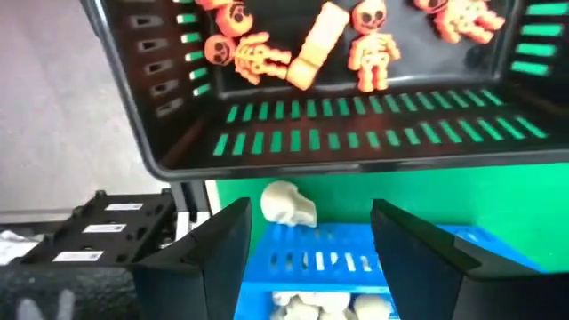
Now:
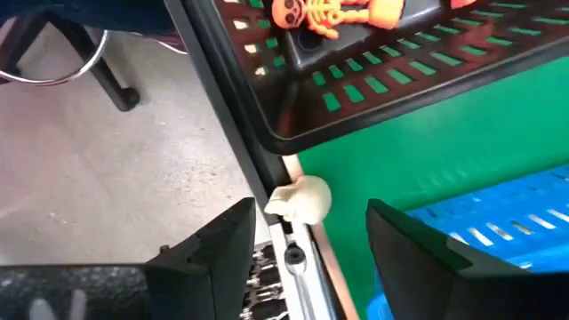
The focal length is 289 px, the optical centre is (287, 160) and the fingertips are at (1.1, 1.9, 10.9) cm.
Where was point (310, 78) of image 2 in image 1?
[227, 111]
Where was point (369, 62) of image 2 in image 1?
[274, 114]
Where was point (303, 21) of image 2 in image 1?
[230, 63]
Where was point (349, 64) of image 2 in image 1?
[261, 111]
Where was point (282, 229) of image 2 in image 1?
[188, 217]
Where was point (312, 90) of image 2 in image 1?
[219, 125]
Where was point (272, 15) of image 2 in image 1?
[204, 51]
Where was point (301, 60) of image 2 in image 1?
[226, 92]
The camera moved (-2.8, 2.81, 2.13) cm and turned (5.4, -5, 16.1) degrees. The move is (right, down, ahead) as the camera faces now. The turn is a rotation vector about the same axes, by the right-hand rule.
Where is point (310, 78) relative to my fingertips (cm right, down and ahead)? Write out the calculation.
Same point in image 1: (227, 111)
Lens distortion: small
Corrected for the turn = (227, 111) rotated by (-5.4, 5, -16.1) degrees = (246, 153)
Shift in y = 153 - 78 = 75 px
Pixels from centre = 153 - 160 = -7 px
Depth = (focal length × move down - pixels from centre × move ahead) / shift = (289 × 2.81 - (-7) × 2.13) / 75 = (812.09 - (-14.91)) / 75 = 827 / 75 = 11.0 cm
Right of the camera = (x - centre x) × depth / focal length = (310 - 287) × 11.0 / 289 = 0.9 cm
Down from the camera = (y - centre y) × depth / focal length = (78 - 160) × 11.0 / 289 = -3.1 cm
From the fingertips = (right, down, depth) - fingertips = (0.9, -3.1, 11.0) - (1.1, 1.9, 10.9) = (-0.2, -5.0, 0.1) cm
Between the fingers? no
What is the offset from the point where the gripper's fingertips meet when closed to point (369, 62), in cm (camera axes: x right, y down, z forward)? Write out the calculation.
Same point in image 1: (274, 114)
Lens distortion: small
Corrected for the turn = (274, 114) rotated by (-5.4, 5, -16.1) degrees = (291, 143)
Shift in y = 143 - 62 = 81 px
Pixels from centre = 143 - 160 = -17 px
Depth = (focal length × move down - pixels from centre × move ahead) / shift = (289 × 2.81 - (-17) × 2.13) / 81 = (812.09 - (-36.21)) / 81 = 848.3 / 81 = 10.5 cm
Right of the camera = (x - centre x) × depth / focal length = (369 - 287) × 10.5 / 289 = 3.0 cm
Down from the camera = (y - centre y) × depth / focal length = (62 - 160) × 10.5 / 289 = -3.6 cm
From the fingertips = (right, down, depth) - fingertips = (3.0, -3.6, 10.5) - (1.1, 1.9, 10.9) = (1.9, -5.5, -0.4) cm
Between the fingers? no
